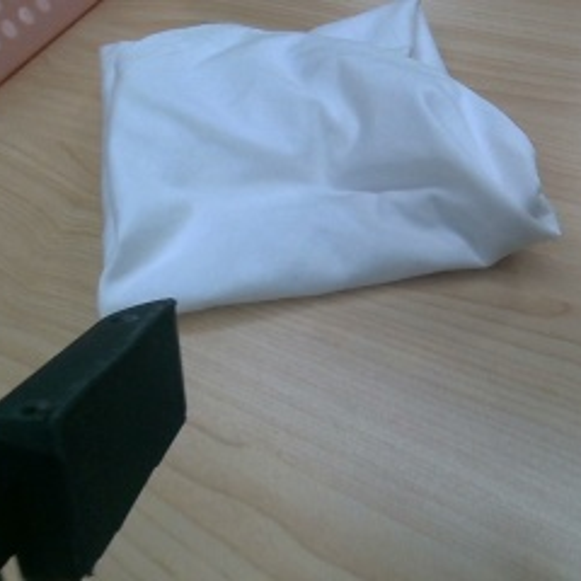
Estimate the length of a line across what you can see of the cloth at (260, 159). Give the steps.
Actual size: about 17.2 cm
Edges: (103, 180), (515, 126)
Apparent size = sqrt((515 - 103)^2 + (180 - 126)^2) = 416 px
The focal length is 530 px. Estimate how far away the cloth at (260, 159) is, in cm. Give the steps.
Depth = focal length * actual size / apparent size = 530 * 17.2 / 416 = 21.9 cm
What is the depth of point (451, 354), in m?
0.188
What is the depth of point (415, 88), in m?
0.197
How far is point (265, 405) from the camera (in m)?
0.186
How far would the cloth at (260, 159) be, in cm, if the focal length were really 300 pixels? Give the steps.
Depth = focal length * actual size / apparent size = 300 * 17.2 / 416 = 12.4 cm
